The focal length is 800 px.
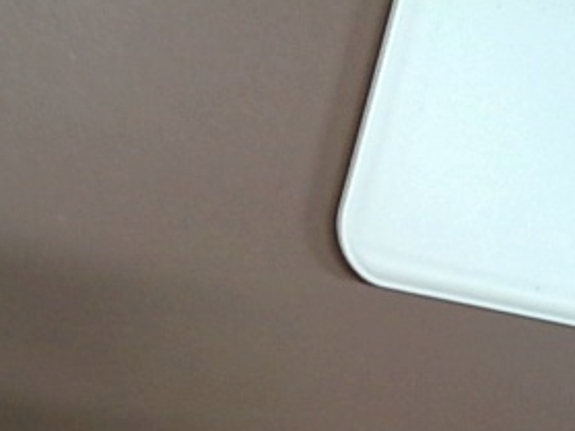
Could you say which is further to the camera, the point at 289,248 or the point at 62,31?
the point at 289,248

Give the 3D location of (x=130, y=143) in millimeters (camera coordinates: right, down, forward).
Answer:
(-71, -32, 363)

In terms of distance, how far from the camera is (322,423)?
1.381ft

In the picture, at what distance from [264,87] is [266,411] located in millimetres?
162

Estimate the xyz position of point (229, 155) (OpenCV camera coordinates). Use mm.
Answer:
(-28, -27, 382)

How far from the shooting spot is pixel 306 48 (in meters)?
0.39

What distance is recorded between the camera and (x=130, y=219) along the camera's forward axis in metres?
0.37

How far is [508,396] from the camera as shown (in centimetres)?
46.6

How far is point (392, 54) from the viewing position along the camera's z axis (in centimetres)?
40.7

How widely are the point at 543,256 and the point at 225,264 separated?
7.31 inches

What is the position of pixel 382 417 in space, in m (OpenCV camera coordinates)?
(0.052, 0.111, 0.435)

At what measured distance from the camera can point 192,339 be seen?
386 millimetres

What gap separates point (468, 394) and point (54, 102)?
0.28 m

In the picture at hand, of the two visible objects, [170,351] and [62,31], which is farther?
[170,351]

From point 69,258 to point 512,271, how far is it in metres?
0.24

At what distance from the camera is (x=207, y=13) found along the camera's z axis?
37.0 cm

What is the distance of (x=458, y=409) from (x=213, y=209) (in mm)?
188

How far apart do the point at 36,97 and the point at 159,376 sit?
0.14 m

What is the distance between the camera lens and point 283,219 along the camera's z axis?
1.302ft

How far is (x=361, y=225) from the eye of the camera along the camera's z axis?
412 millimetres
